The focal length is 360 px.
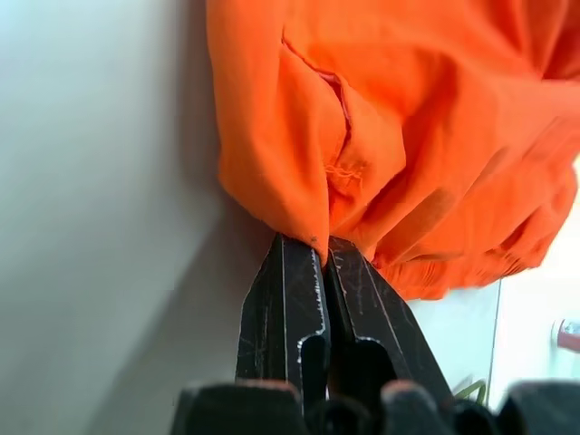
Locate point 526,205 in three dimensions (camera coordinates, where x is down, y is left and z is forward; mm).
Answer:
(-4, -118, 174)

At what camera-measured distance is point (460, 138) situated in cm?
9.5

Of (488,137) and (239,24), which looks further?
(488,137)

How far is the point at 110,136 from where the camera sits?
7.5 cm

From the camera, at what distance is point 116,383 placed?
0.084 meters

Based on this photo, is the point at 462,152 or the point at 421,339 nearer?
the point at 421,339

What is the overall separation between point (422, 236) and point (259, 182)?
0.059m

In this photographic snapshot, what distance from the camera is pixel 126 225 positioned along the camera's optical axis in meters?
0.080

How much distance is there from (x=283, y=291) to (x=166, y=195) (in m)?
0.039

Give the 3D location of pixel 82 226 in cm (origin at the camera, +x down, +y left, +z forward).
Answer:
(0.2, 4.2, 7.5)

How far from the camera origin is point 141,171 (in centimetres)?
8.0

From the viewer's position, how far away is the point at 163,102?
0.081m

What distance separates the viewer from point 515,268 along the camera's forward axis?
0.218m

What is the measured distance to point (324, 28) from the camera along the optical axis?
0.283 ft

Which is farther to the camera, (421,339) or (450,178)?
(450,178)

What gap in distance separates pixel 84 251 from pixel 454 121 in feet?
0.310

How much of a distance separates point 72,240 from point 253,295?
40 mm

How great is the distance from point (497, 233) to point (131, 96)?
164mm

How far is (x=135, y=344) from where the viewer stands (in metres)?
0.086

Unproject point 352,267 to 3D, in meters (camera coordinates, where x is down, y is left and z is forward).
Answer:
(0.010, -0.013, 0.070)

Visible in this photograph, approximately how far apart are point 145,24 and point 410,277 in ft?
0.422
